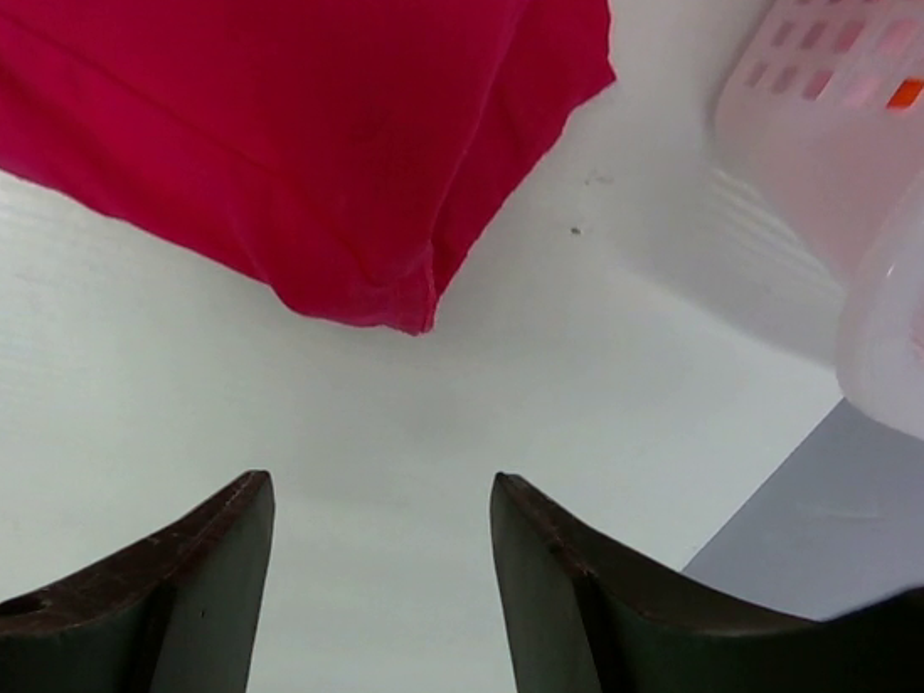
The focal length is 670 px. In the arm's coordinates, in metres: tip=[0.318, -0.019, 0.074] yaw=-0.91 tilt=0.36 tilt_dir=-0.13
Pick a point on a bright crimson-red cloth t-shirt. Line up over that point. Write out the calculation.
Bright crimson-red cloth t-shirt: at (327, 140)
Spot straight below the gripper: (322, 331)
Error right in the picture ≈ 0.003 m
Error up in the picture ≈ 0.060 m
Picture right, in the arm's axes = (cos(yaw), sin(yaw)) = (cos(-0.91), sin(-0.91)) = (0.614, -0.790)
Picture up, in the arm's axes = (-sin(yaw), cos(yaw)) = (0.790, 0.614)
Move = error right × picture right + error up × picture up = 0.003 × (0.614, -0.790) + 0.060 × (0.790, 0.614) = (0.049, 0.034) m
New position = tip + move = (0.318, -0.019) + (0.049, 0.034) = (0.367, 0.015) m
Length of the move = √(0.049² + 0.034²) = 0.060 m
Lined up before the move (within 0.02 m)? 0.060 ≥ 0.02, so no
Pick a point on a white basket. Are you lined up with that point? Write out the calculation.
White basket: at (820, 106)
Spot straight below the gripper: (322, 331)
Error right in the picture ≈ 0.113 m
Error up in the picture ≈ 0.068 m
Picture right, in the arm's axes = (cos(yaw), sin(yaw)) = (cos(-0.91), sin(-0.91)) = (0.614, -0.790)
Picture up, in the arm's axes = (-sin(yaw), cos(yaw)) = (0.790, 0.614)
Move = error right × picture right + error up × picture up = 0.113 × (0.614, -0.790) + 0.068 × (0.790, 0.614) = (0.123, -0.048) m
New position = tip + move = (0.318, -0.019) + (0.123, -0.048) = (0.441, -0.067) m
Length of the move = √(0.123² + (-0.048)²) = 0.132 m
Lined up (within 0.02 m)? 0.132 ≥ 0.02, so no
